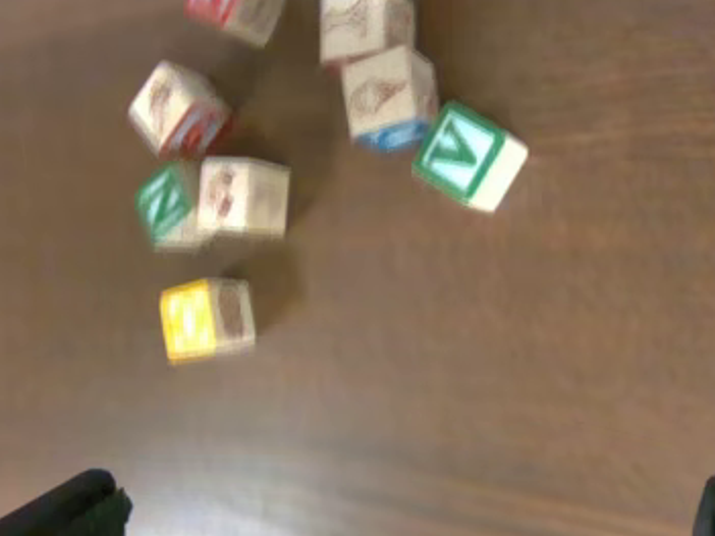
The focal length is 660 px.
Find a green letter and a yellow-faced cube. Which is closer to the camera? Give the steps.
Green letter: at (471, 157), depth ≈ 25.1 cm
Yellow-faced cube: at (206, 316), depth ≈ 30.5 cm
Depths: 25.1 < 30.5
Closer to the camera: green letter
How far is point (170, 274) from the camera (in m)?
0.355
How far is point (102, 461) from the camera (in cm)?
37.3
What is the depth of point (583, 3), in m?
0.265
